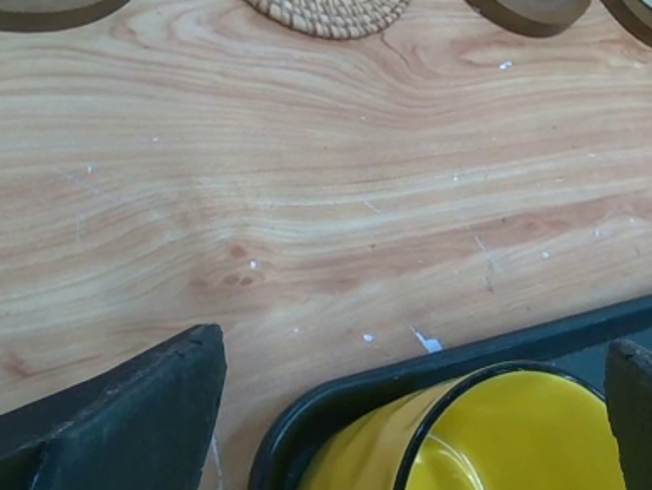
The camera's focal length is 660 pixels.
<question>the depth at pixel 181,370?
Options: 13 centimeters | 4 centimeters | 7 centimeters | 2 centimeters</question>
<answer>13 centimeters</answer>
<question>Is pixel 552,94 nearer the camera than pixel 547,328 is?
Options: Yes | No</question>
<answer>No</answer>
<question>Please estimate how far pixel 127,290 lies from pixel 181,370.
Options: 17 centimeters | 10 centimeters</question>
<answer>10 centimeters</answer>
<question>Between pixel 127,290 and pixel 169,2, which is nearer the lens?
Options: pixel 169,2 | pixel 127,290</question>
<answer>pixel 127,290</answer>
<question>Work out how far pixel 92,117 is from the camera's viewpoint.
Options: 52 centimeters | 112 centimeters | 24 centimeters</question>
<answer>24 centimeters</answer>
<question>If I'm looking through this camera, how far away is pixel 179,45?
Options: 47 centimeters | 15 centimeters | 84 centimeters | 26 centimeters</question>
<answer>26 centimeters</answer>
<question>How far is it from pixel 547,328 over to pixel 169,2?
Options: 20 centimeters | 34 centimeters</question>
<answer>20 centimeters</answer>
